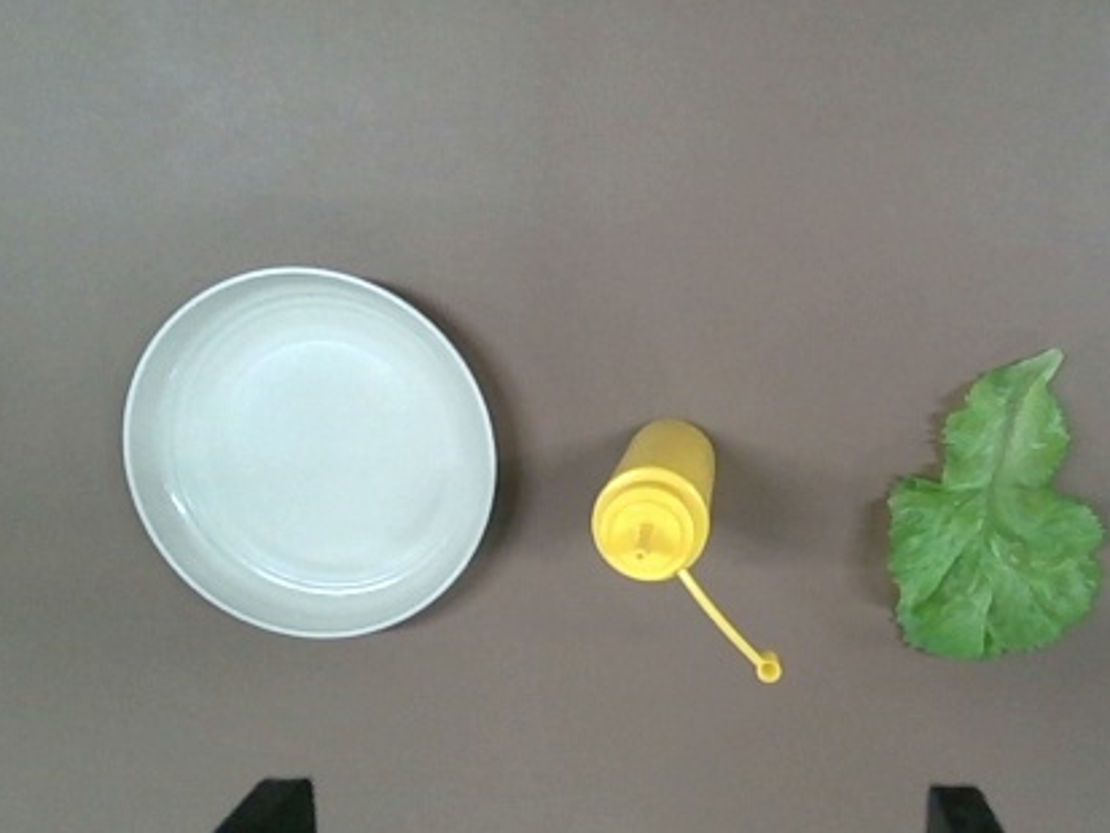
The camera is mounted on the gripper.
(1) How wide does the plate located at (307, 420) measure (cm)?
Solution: around 19.6 centimetres
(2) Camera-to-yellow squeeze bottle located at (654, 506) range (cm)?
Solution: around 41.1 centimetres
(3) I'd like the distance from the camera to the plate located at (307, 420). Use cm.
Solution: around 55.9 centimetres
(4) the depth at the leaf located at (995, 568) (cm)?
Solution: around 54.4 centimetres
